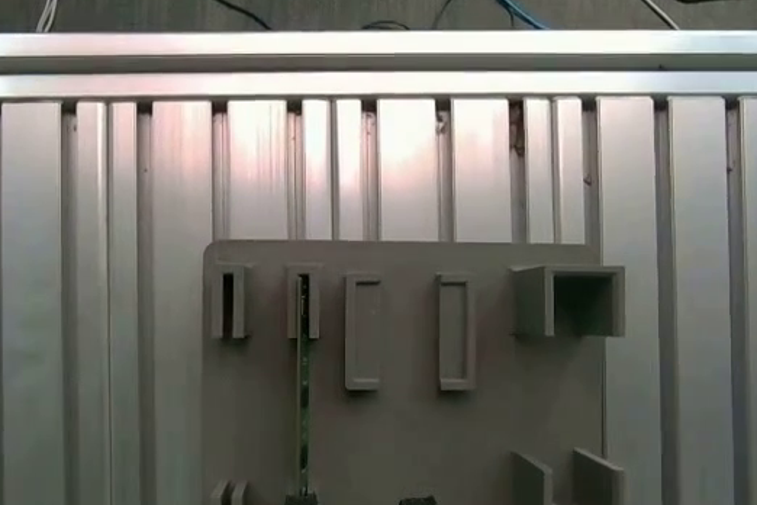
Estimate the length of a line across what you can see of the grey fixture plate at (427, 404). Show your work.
Actual size ≈ 20.8 cm
Opposite edges: (201, 438), (601, 444)
Size in the image = √((601 − 201)² + (444 − 438)²) = 400 px
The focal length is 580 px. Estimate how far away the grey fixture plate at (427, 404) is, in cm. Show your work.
Distance from the camera = focal length × actual size / size in the image = 580 × 20.8 / 400 = 30.2 cm
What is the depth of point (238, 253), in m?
0.295
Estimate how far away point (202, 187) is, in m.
0.304
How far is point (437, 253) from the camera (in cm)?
29.7
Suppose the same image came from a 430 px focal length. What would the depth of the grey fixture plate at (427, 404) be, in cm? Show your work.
Distance from the camera = focal length × actual size / size in the image = 430 × 20.8 / 400 = 22.4 cm
